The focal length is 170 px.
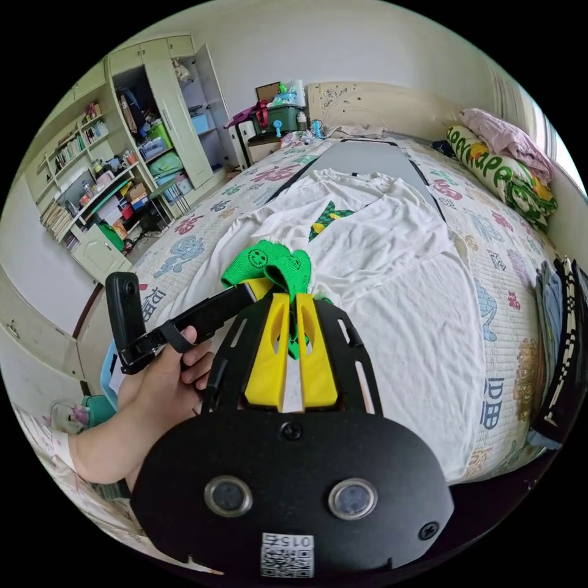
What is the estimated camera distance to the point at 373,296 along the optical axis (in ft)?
1.017

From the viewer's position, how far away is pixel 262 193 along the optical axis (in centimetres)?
68.1

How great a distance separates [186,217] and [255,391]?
968 mm

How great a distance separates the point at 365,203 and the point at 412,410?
0.560m

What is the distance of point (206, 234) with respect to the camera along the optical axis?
580 millimetres

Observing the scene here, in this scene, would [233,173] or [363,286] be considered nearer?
[363,286]

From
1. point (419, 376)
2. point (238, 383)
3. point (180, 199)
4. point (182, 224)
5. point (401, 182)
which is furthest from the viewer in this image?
point (180, 199)

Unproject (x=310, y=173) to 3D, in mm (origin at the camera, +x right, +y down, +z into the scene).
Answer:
(74, -561, 643)

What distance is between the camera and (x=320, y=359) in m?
0.074

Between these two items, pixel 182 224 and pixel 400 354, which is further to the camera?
pixel 182 224

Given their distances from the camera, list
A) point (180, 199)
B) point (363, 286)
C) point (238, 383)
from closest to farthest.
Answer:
point (238, 383) < point (363, 286) < point (180, 199)

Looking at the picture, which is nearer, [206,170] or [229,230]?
[229,230]

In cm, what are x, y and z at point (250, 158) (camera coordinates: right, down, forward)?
(-62.6, -202.8, 194.1)

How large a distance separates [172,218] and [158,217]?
0.262m

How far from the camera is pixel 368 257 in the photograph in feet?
1.152

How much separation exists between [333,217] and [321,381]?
482 millimetres

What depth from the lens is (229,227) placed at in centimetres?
52.5

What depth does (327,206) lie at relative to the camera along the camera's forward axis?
49.4 cm

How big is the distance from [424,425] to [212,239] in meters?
0.739

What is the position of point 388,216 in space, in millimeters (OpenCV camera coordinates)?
(271, -239, 419)

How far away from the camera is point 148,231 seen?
2.105 m

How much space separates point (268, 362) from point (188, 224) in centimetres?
86.1

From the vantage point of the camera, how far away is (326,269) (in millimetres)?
358
